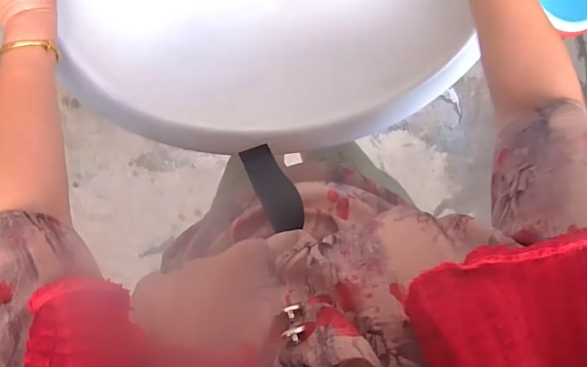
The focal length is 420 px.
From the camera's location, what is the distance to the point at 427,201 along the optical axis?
1498 mm

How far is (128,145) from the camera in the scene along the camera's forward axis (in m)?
1.238

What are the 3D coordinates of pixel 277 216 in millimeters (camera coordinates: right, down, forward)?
(-12, 26, 337)

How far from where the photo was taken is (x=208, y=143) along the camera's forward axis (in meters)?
0.430

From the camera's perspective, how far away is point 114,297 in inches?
6.88

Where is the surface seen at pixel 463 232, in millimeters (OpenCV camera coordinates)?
(130, 37, 301)

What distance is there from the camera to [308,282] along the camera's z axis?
10.50 inches

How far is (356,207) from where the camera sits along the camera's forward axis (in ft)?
1.191

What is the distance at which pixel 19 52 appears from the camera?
0.282 meters

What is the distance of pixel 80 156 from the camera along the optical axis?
3.979 feet

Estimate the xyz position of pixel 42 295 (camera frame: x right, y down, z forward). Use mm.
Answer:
(-121, 57, 176)

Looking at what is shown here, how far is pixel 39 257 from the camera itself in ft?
0.738
